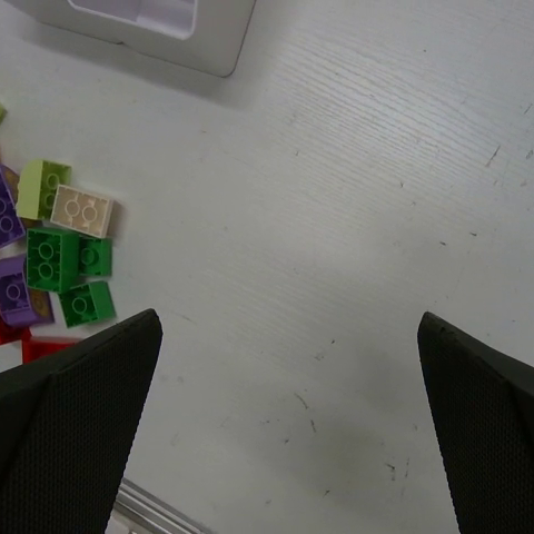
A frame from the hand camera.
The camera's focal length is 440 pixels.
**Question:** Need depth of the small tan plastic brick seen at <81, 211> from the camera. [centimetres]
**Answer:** Roughly 34.6 centimetres from the viewpoint.

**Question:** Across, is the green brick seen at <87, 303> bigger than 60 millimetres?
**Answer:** no

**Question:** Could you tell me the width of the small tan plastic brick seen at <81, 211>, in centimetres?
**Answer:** 3.1 centimetres, roughly.

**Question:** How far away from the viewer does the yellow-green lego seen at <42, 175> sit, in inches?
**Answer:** 13.4 inches.

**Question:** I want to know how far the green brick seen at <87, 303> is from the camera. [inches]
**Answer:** Close to 13.7 inches.

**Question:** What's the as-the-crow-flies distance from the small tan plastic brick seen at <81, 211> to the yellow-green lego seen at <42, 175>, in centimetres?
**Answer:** About 4.0 centimetres, straight-line.

